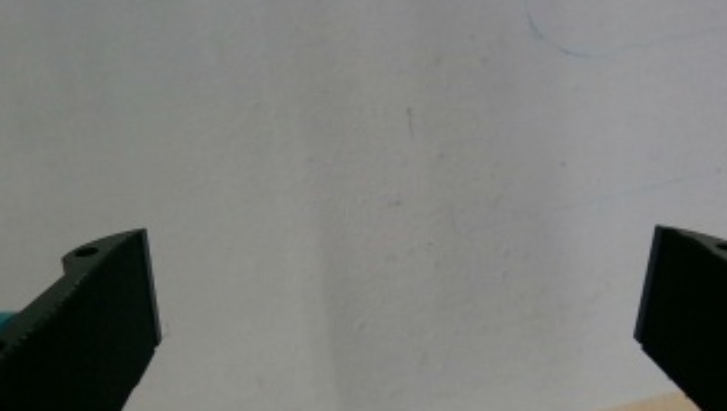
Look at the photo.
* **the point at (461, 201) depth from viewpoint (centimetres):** 25.8
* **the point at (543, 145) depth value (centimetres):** 25.9
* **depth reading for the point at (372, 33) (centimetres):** 23.7
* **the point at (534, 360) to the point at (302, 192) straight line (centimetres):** 15.8
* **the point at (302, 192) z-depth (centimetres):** 24.5
